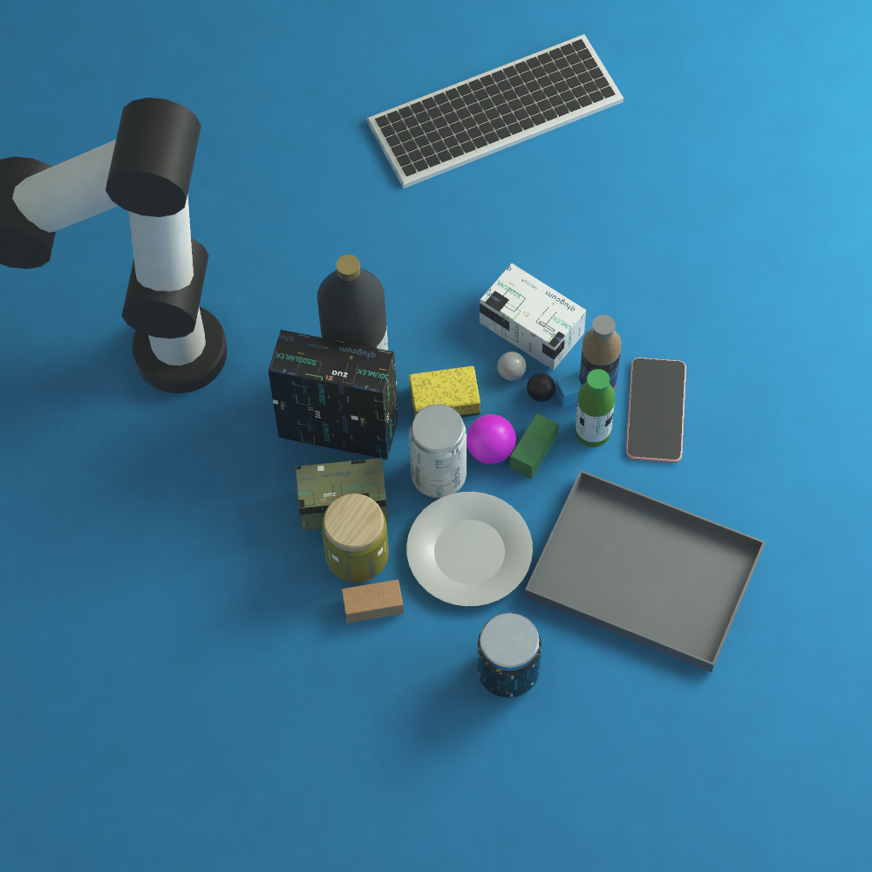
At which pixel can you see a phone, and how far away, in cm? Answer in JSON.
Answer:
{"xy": [656, 410], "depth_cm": 314.9}

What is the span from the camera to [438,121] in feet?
11.040

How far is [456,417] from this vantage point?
2999 millimetres

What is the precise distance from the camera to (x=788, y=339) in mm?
3208

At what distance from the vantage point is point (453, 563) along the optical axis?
3.052m

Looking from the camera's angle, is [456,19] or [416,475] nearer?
[416,475]

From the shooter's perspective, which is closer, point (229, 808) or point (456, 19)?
point (229, 808)

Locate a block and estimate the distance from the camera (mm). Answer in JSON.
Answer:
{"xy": [534, 446], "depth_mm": 3093}

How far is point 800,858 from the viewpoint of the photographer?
286.4 cm

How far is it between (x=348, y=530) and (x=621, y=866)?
54.8cm

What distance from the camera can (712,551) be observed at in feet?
10.026

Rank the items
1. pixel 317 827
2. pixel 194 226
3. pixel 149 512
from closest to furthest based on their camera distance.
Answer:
pixel 317 827 < pixel 149 512 < pixel 194 226

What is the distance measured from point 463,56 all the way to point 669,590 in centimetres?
91.6

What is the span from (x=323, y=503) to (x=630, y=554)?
415mm

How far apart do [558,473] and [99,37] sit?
1.001 metres

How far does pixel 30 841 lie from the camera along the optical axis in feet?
9.471

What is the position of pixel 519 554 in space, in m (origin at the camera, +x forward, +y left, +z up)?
(3.049, -0.111, -0.157)

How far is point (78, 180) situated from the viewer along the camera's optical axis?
2807mm

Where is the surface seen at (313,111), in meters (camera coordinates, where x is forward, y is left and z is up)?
(3.397, 0.182, 0.482)
